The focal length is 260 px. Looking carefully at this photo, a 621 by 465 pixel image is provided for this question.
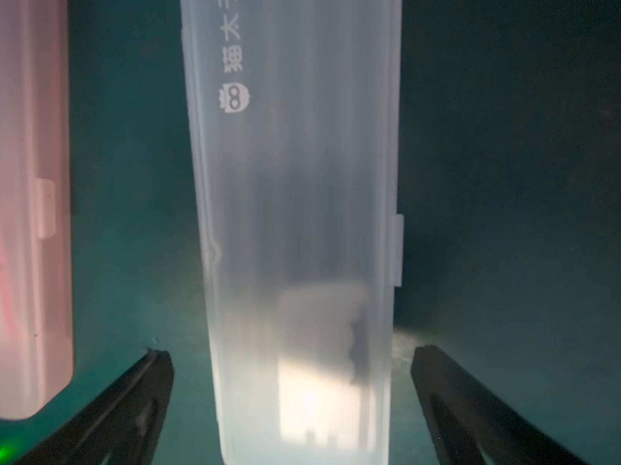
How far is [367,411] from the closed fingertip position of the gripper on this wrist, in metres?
0.05

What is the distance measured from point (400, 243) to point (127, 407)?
0.11 metres

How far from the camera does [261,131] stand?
107 mm

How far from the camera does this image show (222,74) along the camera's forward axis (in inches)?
4.12

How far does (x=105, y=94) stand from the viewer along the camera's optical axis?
108mm

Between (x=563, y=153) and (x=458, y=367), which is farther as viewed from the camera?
(x=563, y=153)

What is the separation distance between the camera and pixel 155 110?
0.355 ft

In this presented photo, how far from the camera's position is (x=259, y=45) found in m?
0.10

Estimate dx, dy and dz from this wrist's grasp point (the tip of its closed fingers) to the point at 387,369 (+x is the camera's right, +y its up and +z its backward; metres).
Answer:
(0.043, -0.009, -0.028)

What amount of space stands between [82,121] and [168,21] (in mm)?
58

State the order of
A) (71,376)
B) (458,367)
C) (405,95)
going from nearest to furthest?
(458,367), (405,95), (71,376)

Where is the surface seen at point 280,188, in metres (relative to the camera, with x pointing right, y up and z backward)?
(-0.013, 0.018, -0.111)

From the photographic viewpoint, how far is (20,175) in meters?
0.10

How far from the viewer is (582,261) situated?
0.11 metres

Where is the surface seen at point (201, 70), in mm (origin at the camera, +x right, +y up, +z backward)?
(-46, 64, -105)

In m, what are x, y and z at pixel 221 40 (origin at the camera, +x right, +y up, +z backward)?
(-0.037, 0.074, -0.102)

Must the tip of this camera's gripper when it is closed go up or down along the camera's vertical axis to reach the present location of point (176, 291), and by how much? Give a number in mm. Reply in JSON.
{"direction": "up", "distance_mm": 22}

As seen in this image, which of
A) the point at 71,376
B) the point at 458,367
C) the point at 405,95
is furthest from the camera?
the point at 71,376

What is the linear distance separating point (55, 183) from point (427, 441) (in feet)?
0.68

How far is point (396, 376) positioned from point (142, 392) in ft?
0.34

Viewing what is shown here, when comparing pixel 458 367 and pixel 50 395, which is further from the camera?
pixel 50 395

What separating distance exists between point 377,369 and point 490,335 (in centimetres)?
4.9

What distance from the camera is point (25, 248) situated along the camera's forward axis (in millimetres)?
110

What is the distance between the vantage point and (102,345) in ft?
0.43

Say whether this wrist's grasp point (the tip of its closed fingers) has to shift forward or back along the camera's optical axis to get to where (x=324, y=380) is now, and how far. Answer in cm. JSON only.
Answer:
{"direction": "forward", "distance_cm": 2.4}

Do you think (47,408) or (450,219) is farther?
(47,408)

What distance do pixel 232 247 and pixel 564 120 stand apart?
0.448 ft
